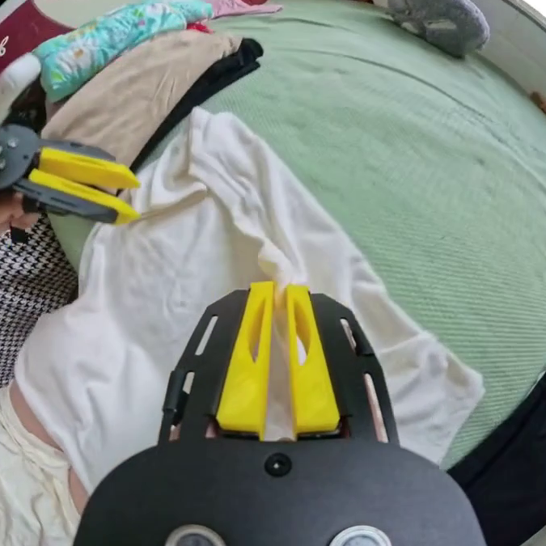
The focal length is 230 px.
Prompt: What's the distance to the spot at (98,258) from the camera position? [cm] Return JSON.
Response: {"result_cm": 25.4}

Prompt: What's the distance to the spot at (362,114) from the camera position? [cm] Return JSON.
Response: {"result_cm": 27.8}

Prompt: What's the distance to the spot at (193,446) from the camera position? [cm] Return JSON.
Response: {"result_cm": 4.4}

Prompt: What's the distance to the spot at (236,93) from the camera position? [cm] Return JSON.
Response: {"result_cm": 30.6}

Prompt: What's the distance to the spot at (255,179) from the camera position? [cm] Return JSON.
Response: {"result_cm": 25.3}

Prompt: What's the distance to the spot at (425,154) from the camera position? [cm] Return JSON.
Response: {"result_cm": 25.4}

